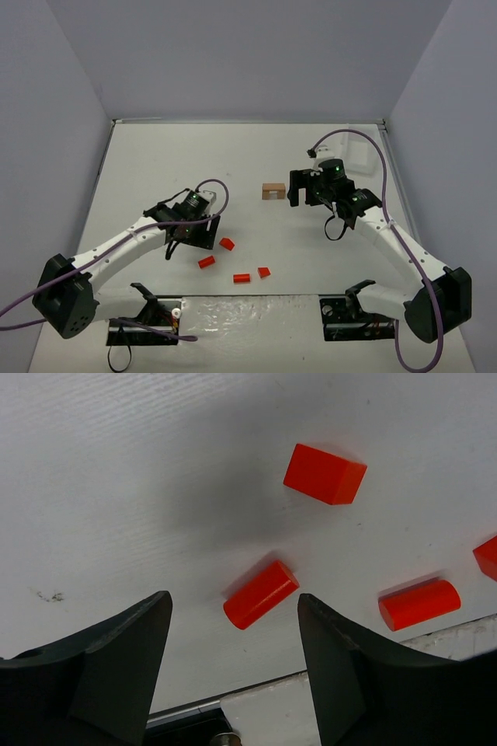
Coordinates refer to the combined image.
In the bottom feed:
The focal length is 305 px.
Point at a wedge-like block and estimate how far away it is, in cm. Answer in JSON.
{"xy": [325, 474], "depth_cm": 17.0}
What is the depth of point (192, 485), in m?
0.18
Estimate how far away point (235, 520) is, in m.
0.19
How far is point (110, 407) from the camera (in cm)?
15.8
